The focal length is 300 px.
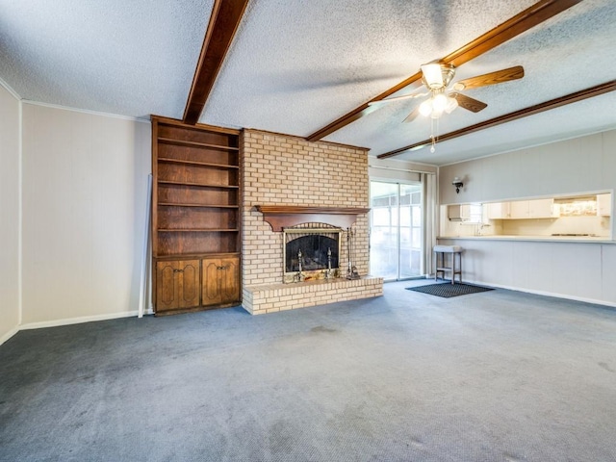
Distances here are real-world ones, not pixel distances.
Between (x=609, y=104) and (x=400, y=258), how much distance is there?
4035 mm

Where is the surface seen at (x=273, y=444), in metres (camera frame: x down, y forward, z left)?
(1.15, 1.64, 0.18)

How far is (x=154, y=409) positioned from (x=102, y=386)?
23.3 inches

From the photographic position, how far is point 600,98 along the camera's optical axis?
339cm

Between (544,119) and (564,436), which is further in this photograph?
(544,119)

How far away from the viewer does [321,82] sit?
3012 mm

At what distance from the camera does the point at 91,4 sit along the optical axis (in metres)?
1.97

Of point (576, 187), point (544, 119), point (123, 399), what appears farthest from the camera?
point (576, 187)

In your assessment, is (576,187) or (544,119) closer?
(544,119)

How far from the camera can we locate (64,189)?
3672 millimetres

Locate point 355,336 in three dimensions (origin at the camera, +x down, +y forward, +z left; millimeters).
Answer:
(1109, 3205, -501)

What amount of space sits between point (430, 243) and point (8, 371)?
6.80 meters

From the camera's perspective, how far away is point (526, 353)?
2773 mm

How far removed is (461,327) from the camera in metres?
3.48

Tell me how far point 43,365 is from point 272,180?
330cm

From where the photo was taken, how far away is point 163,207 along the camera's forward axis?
423 cm

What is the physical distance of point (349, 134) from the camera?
4.71 metres

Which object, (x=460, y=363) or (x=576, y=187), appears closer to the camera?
(x=460, y=363)

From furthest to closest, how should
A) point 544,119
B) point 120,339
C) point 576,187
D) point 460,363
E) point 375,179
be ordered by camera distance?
point 375,179 → point 576,187 → point 544,119 → point 120,339 → point 460,363

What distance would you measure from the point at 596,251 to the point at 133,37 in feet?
21.0

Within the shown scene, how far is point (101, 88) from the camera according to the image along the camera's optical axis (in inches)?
124

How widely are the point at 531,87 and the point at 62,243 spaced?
5.52 meters

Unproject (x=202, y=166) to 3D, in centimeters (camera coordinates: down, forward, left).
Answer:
(-94, 448, 155)
